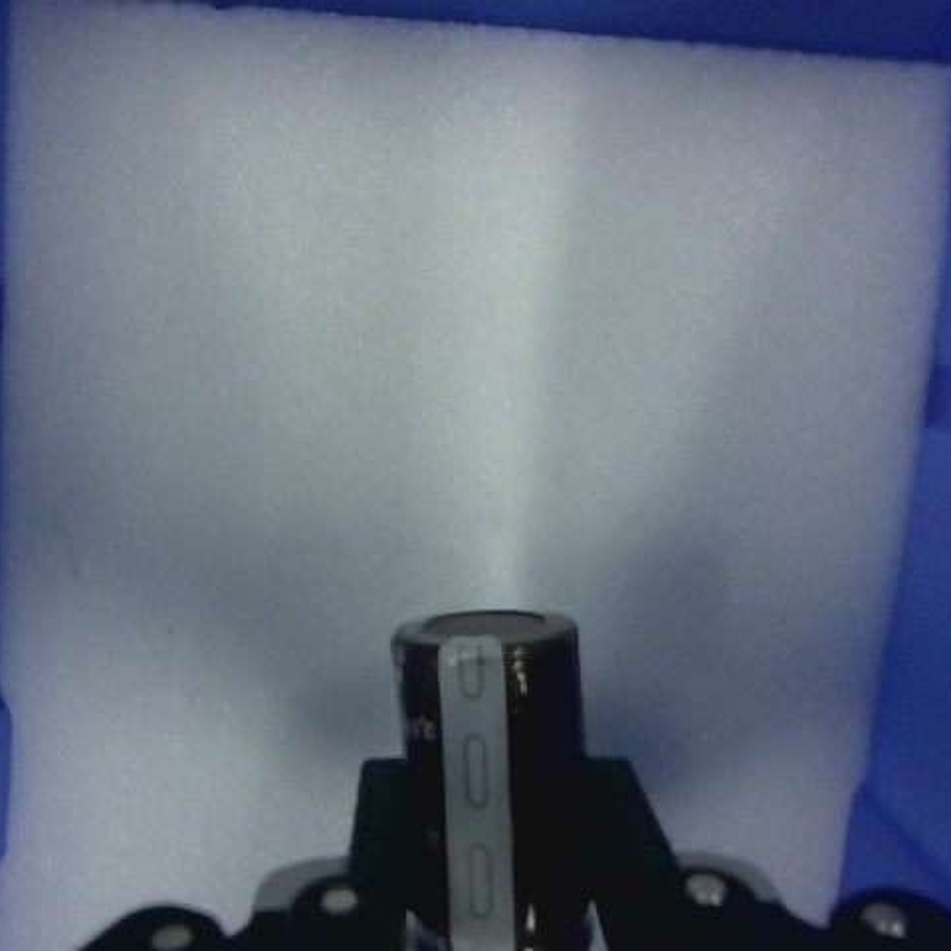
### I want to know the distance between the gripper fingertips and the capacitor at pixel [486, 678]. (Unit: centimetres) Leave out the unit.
3.8

